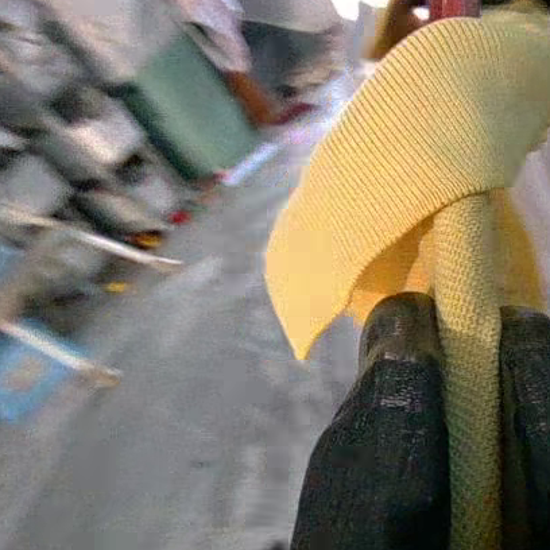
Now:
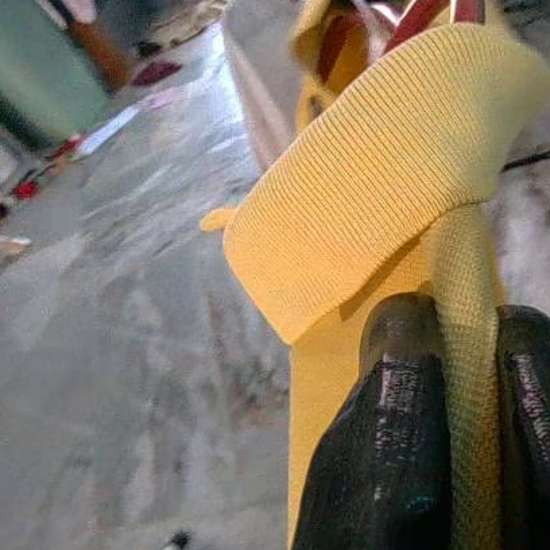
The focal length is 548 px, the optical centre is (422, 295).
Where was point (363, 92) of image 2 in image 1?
moved
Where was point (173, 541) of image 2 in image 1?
[269, 548]
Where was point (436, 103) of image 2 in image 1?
moved
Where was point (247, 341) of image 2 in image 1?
[350, 360]
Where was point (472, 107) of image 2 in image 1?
moved
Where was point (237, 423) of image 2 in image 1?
hidden
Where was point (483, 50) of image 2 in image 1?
moved
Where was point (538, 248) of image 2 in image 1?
out of view
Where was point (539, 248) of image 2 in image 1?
out of view
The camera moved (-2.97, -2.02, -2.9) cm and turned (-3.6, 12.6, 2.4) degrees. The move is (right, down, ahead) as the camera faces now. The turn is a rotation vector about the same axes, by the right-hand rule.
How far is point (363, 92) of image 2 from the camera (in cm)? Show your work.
Same point in image 1: it moved, so can't triangulate
Depth ≈ 10.2 cm
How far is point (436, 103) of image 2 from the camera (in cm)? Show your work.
Same point in image 1: it moved, so can't triangulate
Depth ≈ 10.0 cm
